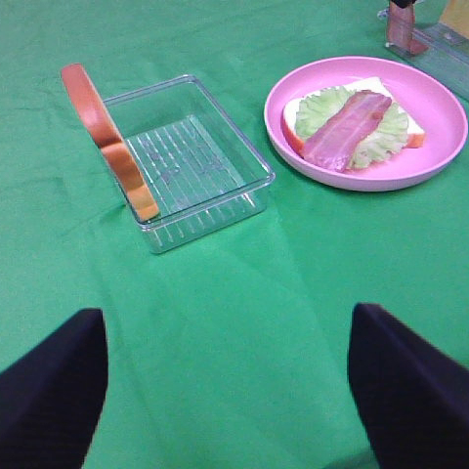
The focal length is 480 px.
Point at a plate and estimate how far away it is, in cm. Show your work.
Location: (428, 102)
Edges: (265, 123), (467, 123)
Span in pixels = 467 - 265 = 202 px
Physical span ~ 20.8 cm
Depth = focal length * physical span / span in pixels = 480 * 20.8 / 202 = 49.4 cm
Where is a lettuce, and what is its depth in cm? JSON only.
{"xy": [387, 141], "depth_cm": 49.3}
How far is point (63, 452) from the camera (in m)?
0.091
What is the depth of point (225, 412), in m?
0.350
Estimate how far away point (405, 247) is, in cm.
43.8
